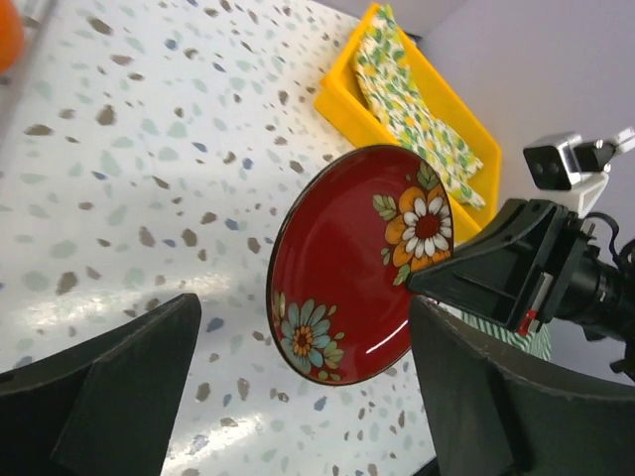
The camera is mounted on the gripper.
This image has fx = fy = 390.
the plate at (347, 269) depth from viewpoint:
0.245 m
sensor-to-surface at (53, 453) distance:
0.067 m
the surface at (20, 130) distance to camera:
0.317 m
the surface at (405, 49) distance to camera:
0.664 m
